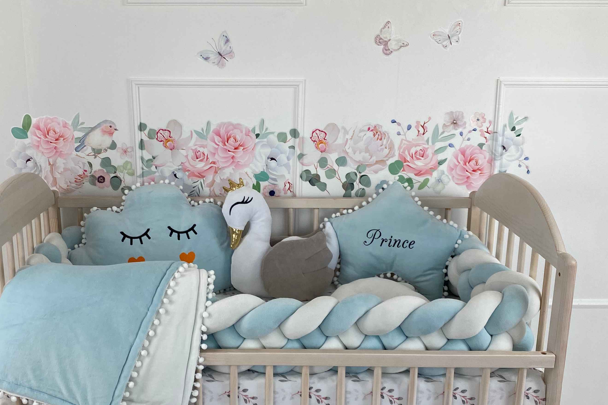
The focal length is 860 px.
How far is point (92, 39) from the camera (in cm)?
230.1
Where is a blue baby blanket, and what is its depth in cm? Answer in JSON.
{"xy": [93, 337], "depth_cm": 171.8}
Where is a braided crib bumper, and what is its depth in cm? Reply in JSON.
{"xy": [389, 314], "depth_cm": 175.4}
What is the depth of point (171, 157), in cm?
238.7
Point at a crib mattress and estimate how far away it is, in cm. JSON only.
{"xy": [355, 394], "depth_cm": 184.9}
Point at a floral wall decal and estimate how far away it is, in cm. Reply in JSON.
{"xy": [275, 154], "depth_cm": 238.4}
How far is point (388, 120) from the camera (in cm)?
236.0
